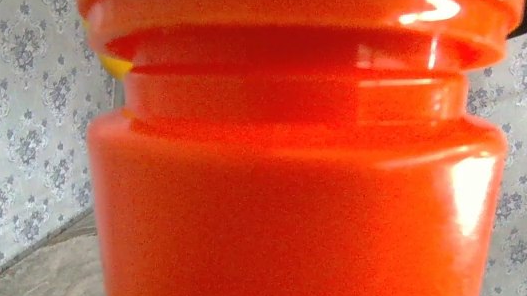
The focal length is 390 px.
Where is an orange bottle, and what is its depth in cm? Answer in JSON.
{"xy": [296, 172], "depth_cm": 4.3}
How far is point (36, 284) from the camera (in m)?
0.532
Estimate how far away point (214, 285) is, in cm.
4.7
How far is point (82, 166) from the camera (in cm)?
65.4
